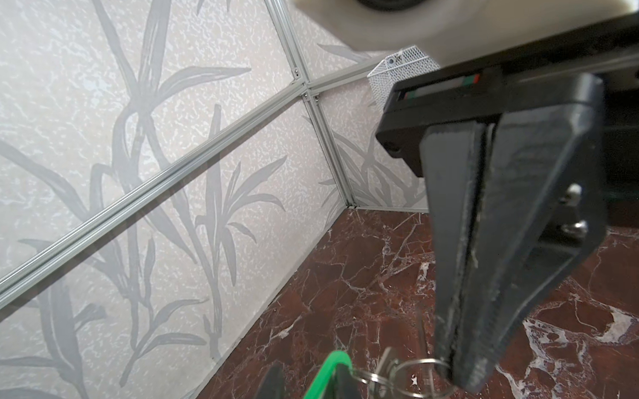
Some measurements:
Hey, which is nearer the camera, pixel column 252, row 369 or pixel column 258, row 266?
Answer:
Closer: pixel column 252, row 369
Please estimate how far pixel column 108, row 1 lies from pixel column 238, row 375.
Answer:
The distance is about 28.2 inches.
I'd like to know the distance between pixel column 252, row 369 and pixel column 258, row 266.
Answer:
approx 9.5 inches
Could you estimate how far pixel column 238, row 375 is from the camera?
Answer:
Looks like 23.2 inches.
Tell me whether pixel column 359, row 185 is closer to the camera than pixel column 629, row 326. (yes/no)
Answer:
No
